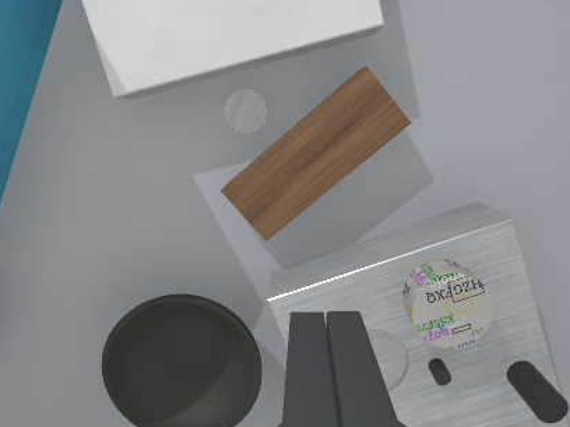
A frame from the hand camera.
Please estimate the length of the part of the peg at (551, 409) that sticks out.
2.5 cm

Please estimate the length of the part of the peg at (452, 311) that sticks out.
1.8 cm

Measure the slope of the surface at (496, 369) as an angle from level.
0 deg

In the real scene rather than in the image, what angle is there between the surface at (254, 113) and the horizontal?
0 deg

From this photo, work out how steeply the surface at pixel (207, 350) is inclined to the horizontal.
0 deg

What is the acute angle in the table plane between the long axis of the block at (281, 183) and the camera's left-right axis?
40 deg

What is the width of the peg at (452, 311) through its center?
3.6 cm

